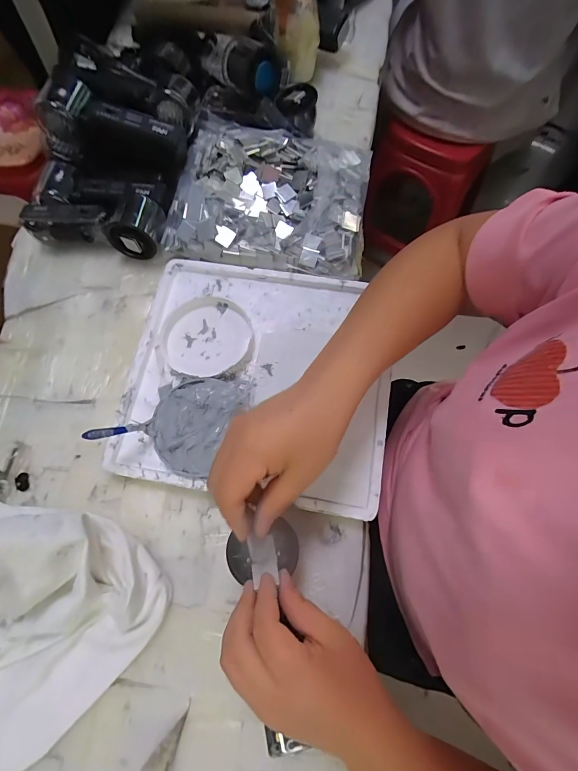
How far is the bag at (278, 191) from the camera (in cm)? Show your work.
Endpoints: (177, 185), (363, 212)
Real span ≈ 23.7 cm
Apparent span = sqrt((363 - 177)^2 + (212 - 185)^2) = 188 px
Focal length ≈ 360 px
Depth = focal length * real span / apparent span = 360 * 23.7 / 188 = 45.4 cm
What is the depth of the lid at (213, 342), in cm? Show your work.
Endpoints: (162, 338), (254, 338)
Real span ≈ 10.2 cm
Apparent span = 254 - 162 = 92 px
Depth = focal length * real span / apparent span = 360 * 10.2 / 92 = 39.9 cm
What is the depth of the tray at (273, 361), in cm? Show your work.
Endpoints: (131, 368), (388, 416)
Real span ≈ 28.1 cm
Apparent span = sqrt((388 - 131)^2 + (416 - 368)^2) = 261 px
Depth = focal length * real span / apparent span = 360 * 28.1 / 261 = 38.8 cm
